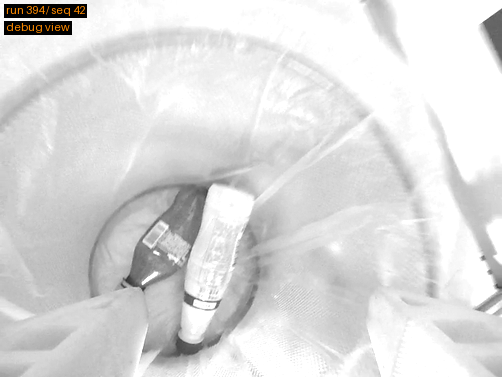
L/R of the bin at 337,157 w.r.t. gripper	right
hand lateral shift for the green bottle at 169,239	left by 4 inches
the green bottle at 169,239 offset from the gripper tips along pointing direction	9 inches
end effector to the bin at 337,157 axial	6 inches
